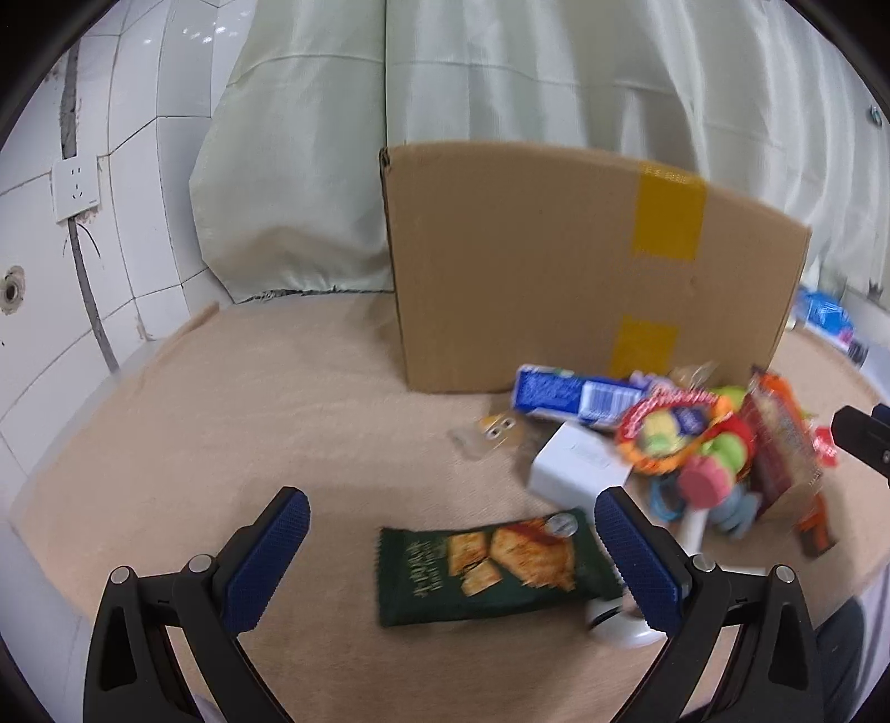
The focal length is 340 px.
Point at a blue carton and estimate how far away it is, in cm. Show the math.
Pixel: (548, 392)
Opposite edges: (574, 420), (582, 376)
Size in the image = √((582 − 574)² + (420 − 376)²) = 45 px
Physical size ≈ 2.3 cm
Depth = focal length × physical size ÷ size in the image = 340 × 2.3 ÷ 45 = 17.4 cm
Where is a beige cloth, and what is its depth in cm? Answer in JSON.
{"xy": [264, 397], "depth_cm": 24.0}
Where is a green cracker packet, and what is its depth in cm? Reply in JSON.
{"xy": [493, 570], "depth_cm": 11.9}
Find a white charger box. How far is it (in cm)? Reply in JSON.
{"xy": [579, 462], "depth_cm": 15.4}
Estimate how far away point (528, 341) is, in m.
0.213
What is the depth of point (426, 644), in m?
0.107
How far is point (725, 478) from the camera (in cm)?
11.7
